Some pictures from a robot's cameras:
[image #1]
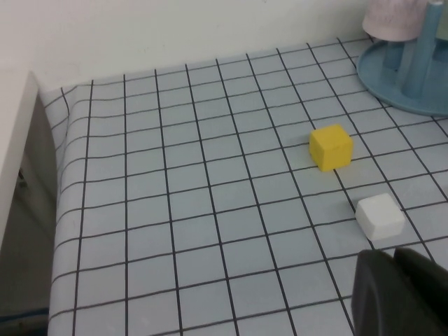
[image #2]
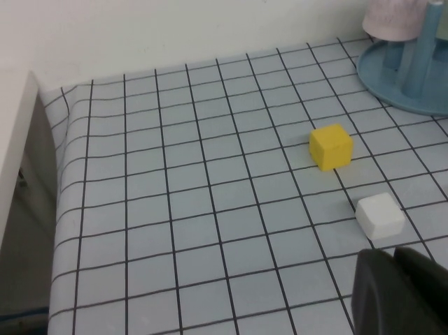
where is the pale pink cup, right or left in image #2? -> right
